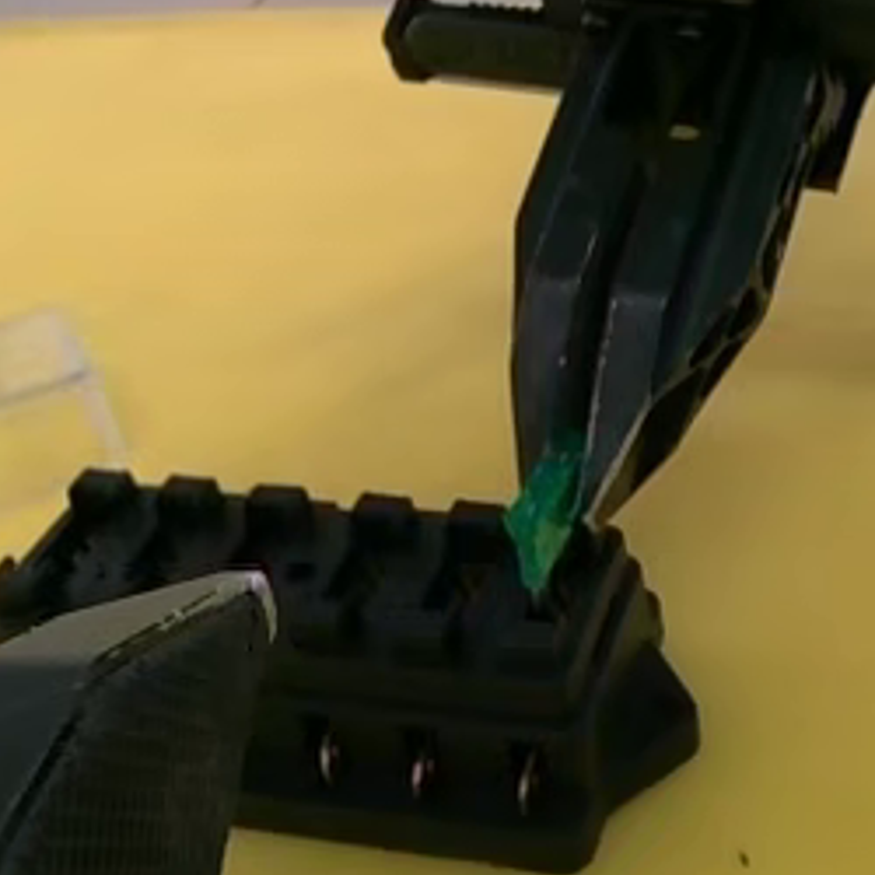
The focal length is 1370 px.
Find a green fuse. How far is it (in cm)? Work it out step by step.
Pixel: (544, 523)
Opposite edges: (518, 569), (576, 446)
Apparent span = sqrt((576 - 518)^2 + (569 - 446)^2) = 136 px
True span: about 1.9 cm
Distance = focal length * true span / apparent span = 1370 * 1.9 / 136 = 19.1 cm
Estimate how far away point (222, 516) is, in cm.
18.9
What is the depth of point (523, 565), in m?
0.179
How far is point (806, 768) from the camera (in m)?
0.186
